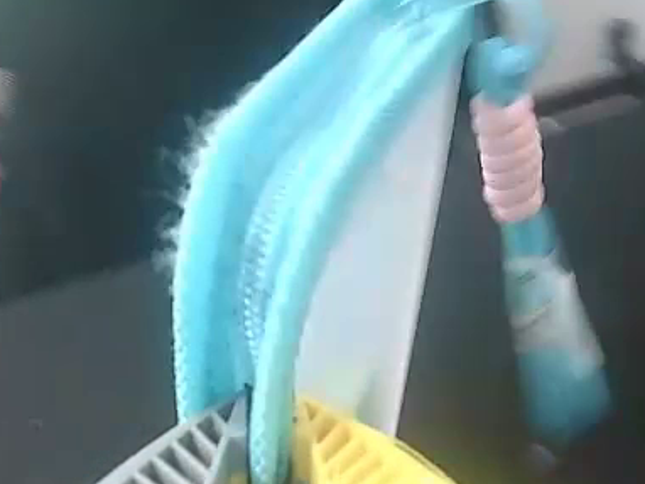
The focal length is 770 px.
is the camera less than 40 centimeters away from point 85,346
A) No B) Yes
A) No
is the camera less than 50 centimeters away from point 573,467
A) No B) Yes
B) Yes
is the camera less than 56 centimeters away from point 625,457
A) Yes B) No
A) Yes
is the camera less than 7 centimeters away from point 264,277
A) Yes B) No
B) No
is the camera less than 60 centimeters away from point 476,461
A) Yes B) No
A) Yes
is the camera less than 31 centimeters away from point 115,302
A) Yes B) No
B) No
